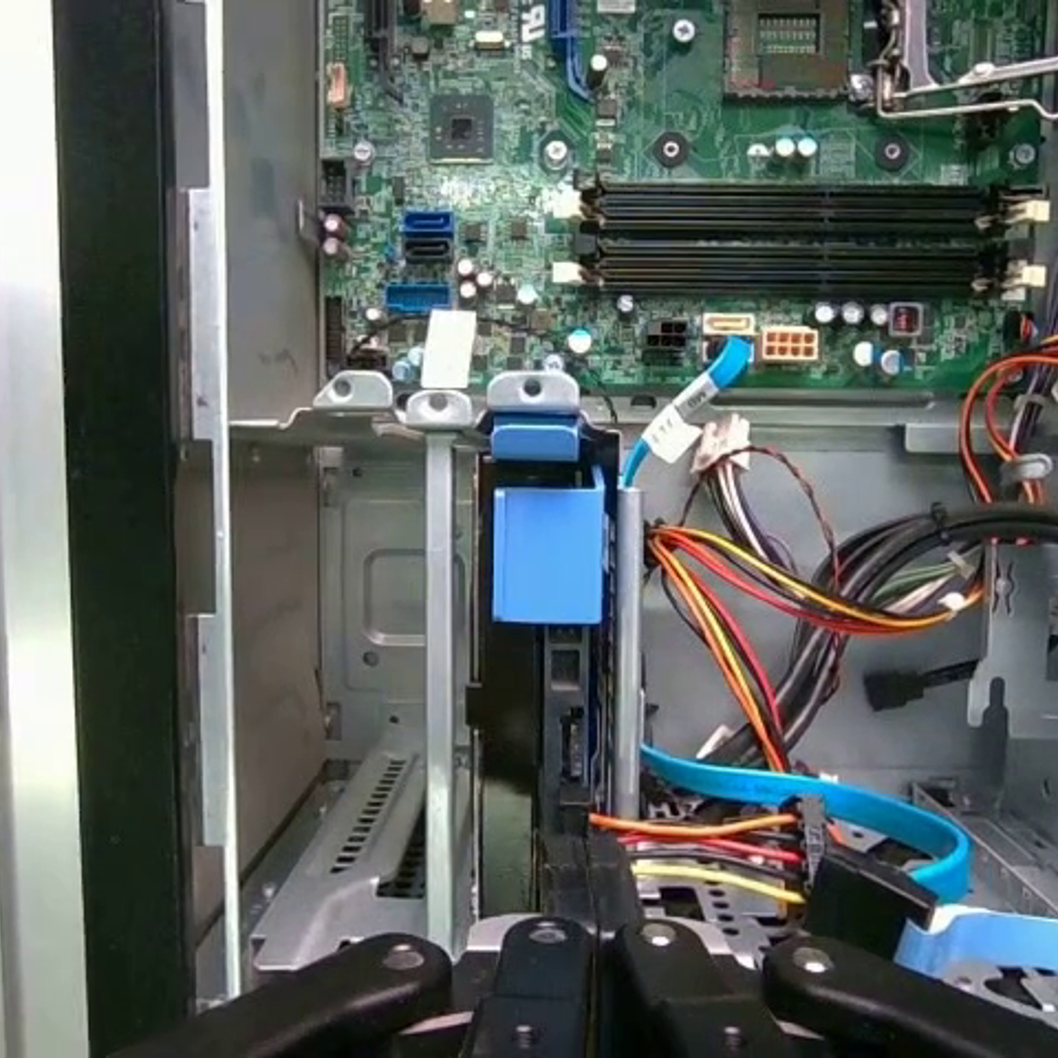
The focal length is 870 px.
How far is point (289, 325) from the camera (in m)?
0.278
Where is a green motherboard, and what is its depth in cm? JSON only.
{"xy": [477, 115], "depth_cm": 29.7}
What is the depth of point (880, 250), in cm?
29.2
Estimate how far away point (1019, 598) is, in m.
0.264
